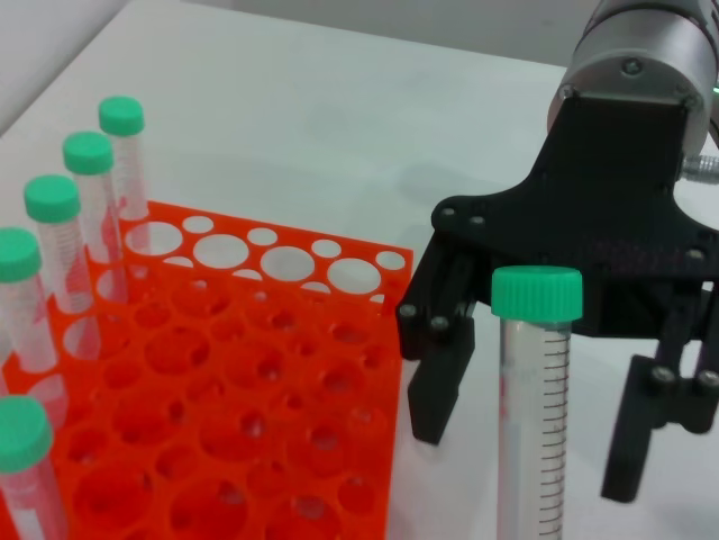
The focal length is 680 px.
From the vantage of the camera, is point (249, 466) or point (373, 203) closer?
point (249, 466)

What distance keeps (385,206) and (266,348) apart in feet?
0.690

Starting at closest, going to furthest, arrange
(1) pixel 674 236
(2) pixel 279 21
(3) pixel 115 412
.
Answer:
(1) pixel 674 236 → (3) pixel 115 412 → (2) pixel 279 21

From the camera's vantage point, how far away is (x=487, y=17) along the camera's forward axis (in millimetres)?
1013

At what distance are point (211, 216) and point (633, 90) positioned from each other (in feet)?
0.760

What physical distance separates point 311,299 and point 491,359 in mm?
125

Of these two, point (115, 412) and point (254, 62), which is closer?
point (115, 412)

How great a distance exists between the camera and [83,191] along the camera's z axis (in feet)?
1.064

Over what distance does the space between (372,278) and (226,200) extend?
4.91 inches

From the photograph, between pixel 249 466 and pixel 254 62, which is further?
pixel 254 62

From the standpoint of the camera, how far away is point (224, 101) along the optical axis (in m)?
0.591

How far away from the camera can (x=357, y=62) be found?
2.226 ft

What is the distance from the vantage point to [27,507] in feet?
0.739

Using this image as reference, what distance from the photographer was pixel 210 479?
27.5 centimetres

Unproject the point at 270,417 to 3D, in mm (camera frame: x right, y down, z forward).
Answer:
(-36, 64, 302)

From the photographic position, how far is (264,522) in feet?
0.866

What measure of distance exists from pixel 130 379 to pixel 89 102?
1.080ft

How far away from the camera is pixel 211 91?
601 mm

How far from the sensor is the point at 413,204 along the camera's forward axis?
1.700ft

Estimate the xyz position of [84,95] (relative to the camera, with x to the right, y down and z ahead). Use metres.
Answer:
(-0.220, -0.147, 0.570)

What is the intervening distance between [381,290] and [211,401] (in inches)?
4.29

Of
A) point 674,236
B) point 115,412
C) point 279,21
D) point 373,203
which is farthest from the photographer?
point 279,21

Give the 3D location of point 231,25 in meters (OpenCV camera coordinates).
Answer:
(-0.122, -0.252, 0.703)
